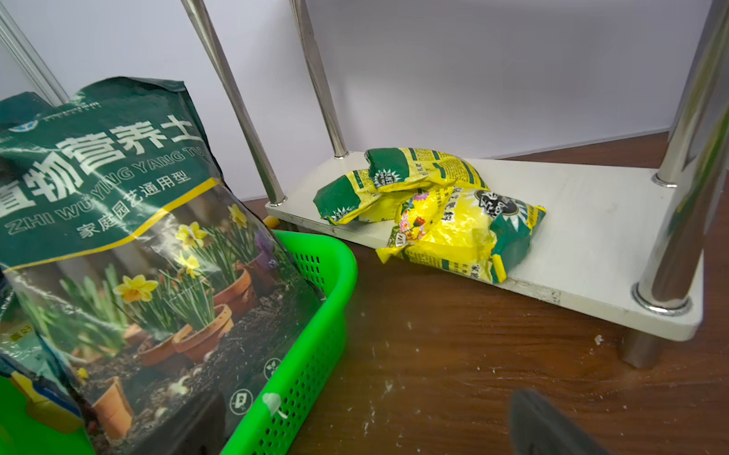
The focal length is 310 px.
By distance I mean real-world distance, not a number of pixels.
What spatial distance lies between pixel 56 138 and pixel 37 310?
0.421ft

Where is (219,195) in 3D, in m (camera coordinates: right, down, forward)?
(-0.137, -0.028, 0.282)

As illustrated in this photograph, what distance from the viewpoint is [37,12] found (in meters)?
0.576

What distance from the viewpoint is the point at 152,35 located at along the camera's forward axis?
55.9cm

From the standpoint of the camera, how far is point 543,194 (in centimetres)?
34.6

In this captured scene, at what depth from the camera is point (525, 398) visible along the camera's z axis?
8.6 cm

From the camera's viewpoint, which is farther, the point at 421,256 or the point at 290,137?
the point at 290,137

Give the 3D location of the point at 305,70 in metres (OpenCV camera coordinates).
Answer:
(-0.102, -0.252, 0.528)

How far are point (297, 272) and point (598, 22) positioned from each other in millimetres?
529

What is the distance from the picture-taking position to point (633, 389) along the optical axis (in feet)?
0.796

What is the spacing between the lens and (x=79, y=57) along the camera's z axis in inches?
24.06

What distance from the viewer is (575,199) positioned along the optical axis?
327 millimetres

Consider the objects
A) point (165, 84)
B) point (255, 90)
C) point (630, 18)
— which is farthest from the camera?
point (255, 90)

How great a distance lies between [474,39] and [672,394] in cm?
46.7

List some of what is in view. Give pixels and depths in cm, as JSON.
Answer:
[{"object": "dark green fertilizer bag", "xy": [114, 224], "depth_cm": 23.0}, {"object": "green basket", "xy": [309, 337], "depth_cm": 23.1}]

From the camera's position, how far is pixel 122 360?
0.682ft

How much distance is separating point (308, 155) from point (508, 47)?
14.84 inches
